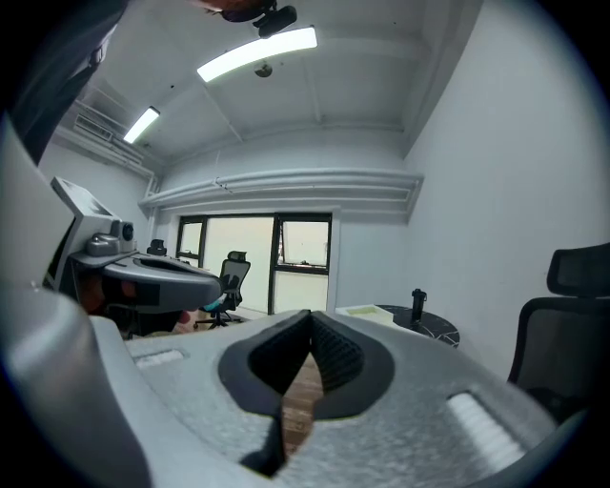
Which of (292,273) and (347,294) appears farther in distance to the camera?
(292,273)

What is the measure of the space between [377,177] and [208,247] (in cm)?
337.0

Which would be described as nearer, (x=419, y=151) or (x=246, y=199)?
(x=419, y=151)

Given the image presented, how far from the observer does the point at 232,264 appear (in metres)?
2.16

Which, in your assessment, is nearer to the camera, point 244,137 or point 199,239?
point 244,137

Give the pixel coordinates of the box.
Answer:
[367,312]

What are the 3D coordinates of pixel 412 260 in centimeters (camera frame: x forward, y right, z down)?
(160.1, 134.2, 26.6)

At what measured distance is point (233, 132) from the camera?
210.3cm

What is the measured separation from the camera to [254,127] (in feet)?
7.22

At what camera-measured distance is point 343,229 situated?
1.98 metres

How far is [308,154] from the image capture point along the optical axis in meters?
2.04

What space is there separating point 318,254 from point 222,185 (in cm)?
184.6

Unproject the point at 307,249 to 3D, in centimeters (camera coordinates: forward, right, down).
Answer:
(236.6, -0.6, 15.2)

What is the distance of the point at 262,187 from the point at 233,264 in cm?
130.3

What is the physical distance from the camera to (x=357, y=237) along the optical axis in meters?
1.93

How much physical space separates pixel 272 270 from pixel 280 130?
248.6 cm

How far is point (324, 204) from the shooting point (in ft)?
6.76

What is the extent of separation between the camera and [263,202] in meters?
2.25
